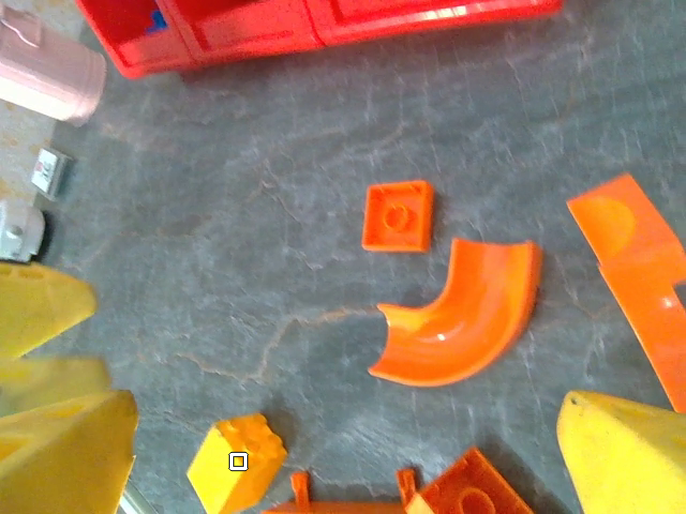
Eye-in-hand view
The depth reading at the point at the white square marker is 20.9 centimetres.
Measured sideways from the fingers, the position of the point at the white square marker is 5.5 centimetres left.
